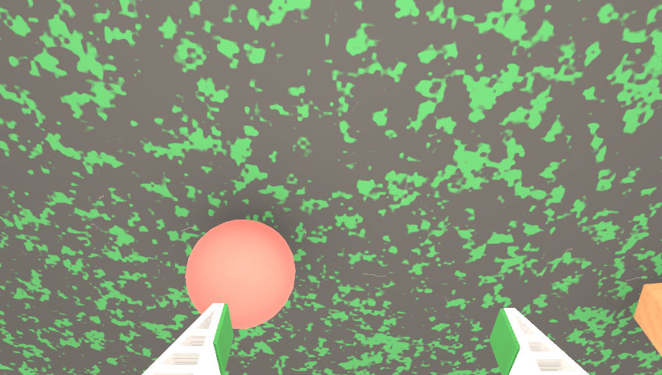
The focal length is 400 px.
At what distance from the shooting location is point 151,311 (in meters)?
0.211

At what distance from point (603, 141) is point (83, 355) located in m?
0.283

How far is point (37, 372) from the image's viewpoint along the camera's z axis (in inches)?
9.72

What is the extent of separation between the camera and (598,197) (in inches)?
6.35

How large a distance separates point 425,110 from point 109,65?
0.112 m

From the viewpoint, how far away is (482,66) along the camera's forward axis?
0.446 feet

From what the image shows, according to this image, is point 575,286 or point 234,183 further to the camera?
point 575,286

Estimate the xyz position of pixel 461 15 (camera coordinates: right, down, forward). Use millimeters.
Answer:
(41, -54, 128)

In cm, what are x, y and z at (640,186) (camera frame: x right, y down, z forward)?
(12.1, 0.0, 15.8)

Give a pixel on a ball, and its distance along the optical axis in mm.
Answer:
(241, 272), 143 mm

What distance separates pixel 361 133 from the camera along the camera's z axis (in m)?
0.151

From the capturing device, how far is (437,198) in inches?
6.51

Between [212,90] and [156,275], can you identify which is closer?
[212,90]

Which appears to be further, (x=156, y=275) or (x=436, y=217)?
(x=156, y=275)

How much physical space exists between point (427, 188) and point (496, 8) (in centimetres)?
6.8

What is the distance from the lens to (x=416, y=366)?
227 mm

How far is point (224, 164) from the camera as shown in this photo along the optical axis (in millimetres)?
161

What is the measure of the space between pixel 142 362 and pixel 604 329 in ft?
0.824
